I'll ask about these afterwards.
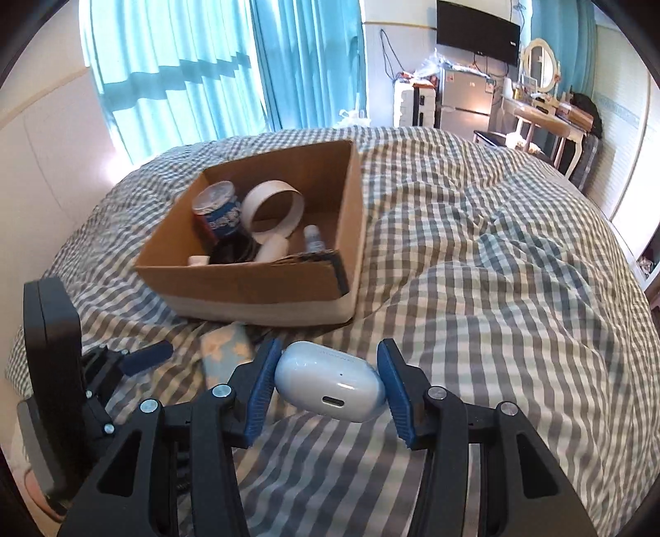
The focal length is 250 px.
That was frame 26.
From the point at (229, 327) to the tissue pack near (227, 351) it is 1 inch.
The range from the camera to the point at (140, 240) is 13 inches.
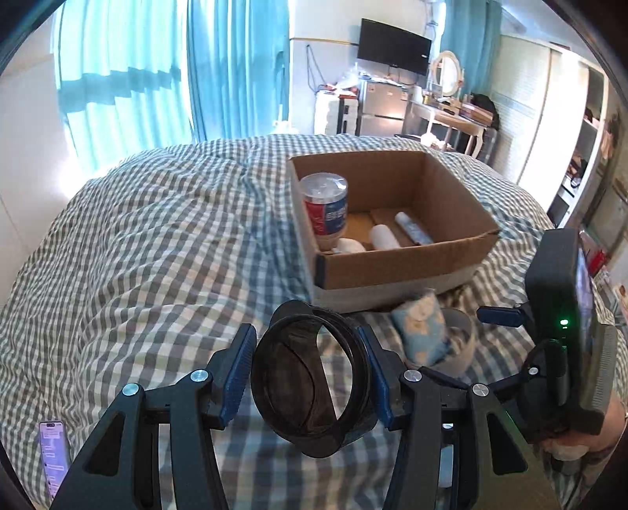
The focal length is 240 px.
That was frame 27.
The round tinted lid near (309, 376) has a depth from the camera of 4 inches.
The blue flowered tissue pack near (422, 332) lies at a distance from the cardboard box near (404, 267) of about 3 inches.
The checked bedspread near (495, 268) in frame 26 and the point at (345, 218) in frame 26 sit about 7 inches from each other.
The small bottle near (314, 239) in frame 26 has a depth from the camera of 12 inches.
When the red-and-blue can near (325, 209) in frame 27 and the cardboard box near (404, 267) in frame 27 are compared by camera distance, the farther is the red-and-blue can.
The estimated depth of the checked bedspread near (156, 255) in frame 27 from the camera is 9 inches.
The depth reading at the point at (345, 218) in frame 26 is 7 inches.
